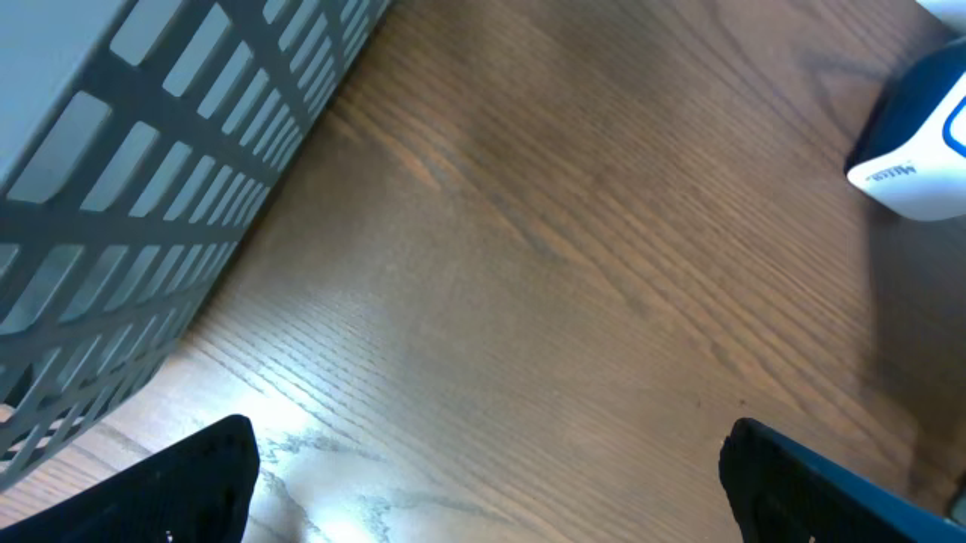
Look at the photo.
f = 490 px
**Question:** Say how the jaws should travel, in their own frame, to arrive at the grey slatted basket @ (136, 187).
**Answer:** 4.0 inches to the left, 1.3 inches up and 2.7 inches forward

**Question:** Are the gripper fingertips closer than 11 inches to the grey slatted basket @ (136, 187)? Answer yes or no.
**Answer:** yes

